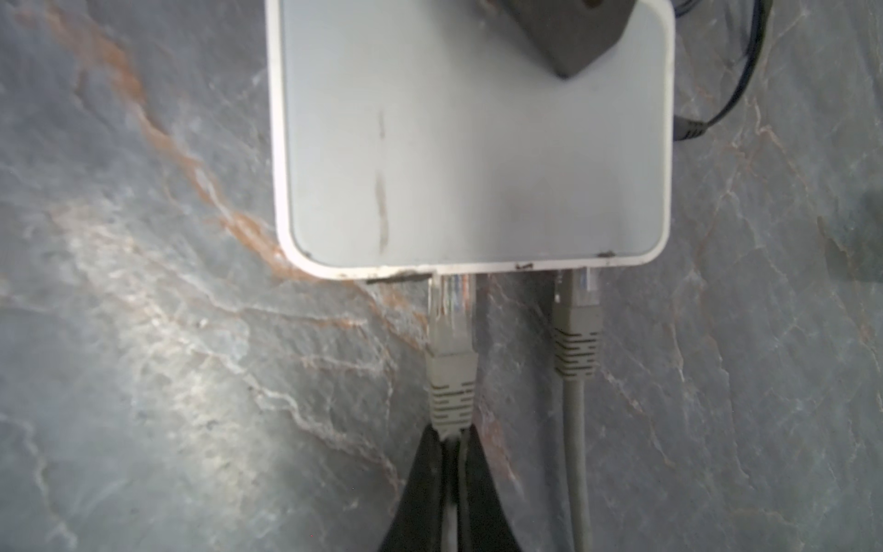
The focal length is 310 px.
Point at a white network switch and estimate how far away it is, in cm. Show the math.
Pixel: (468, 143)
Edge pixels: (272, 139), (672, 139)
Size in the image = 672 - 272 = 400 px
Physical size ≈ 10.5 cm
Distance = focal length * physical size / size in the image = 310 * 10.5 / 400 = 8.1 cm
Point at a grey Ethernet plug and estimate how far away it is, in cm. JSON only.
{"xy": [451, 344], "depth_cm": 8.3}
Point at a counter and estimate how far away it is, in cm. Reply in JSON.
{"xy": [143, 335], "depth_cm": 7.6}
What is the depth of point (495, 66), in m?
0.075
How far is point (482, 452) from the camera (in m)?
0.076
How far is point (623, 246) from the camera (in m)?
0.088
